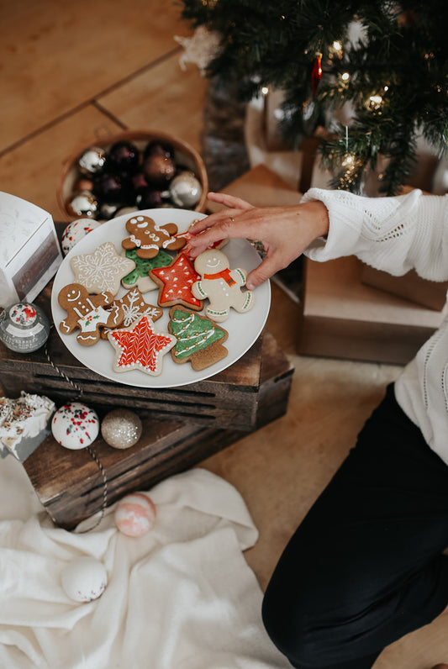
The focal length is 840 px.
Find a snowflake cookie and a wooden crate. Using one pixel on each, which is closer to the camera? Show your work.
Snowflake cookie: pixel (102, 269), depth: about 109.6 cm
Wooden crate: pixel (150, 455), depth: about 124.9 cm
Comparison: 109.6 < 124.9
Answer: snowflake cookie
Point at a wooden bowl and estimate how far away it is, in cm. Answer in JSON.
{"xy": [140, 144], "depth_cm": 149.3}
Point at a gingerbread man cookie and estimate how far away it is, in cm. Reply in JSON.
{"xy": [221, 286], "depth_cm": 107.7}
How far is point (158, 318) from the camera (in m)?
1.081
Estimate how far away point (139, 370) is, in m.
1.038
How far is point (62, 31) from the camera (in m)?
1.919
